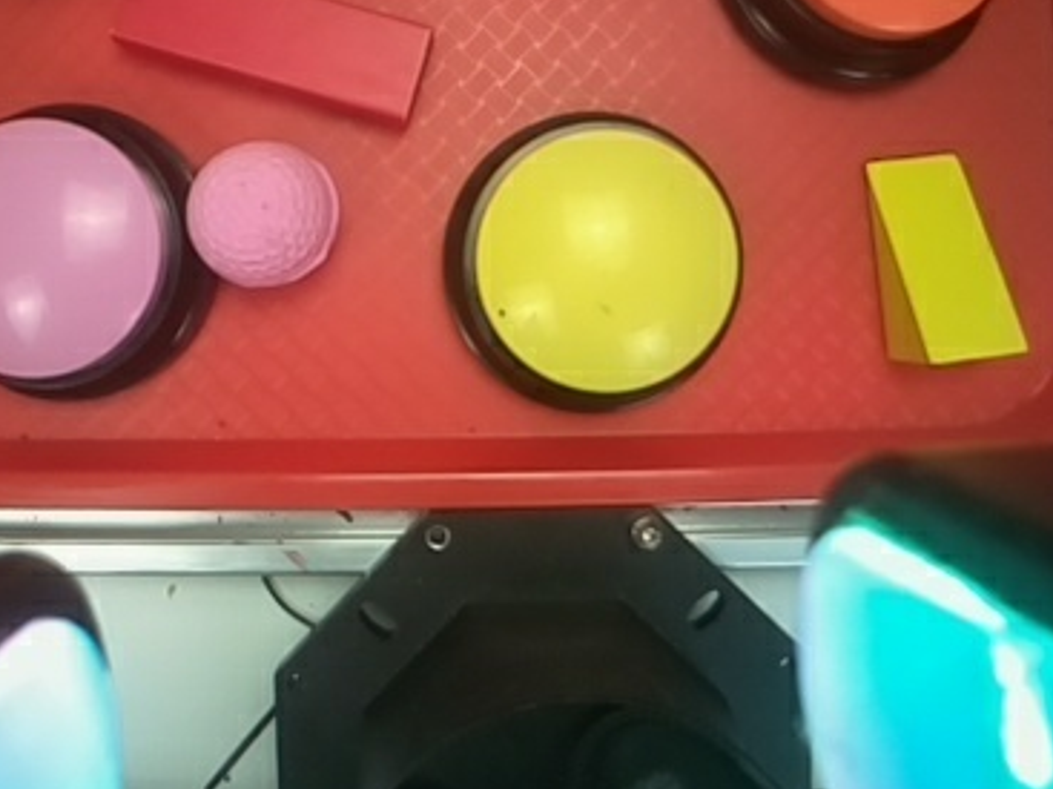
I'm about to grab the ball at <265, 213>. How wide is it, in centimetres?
4.0cm
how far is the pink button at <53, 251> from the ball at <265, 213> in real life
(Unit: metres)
0.057m
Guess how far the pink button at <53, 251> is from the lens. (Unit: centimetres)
24.5cm
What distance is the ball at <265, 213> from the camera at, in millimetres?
244mm
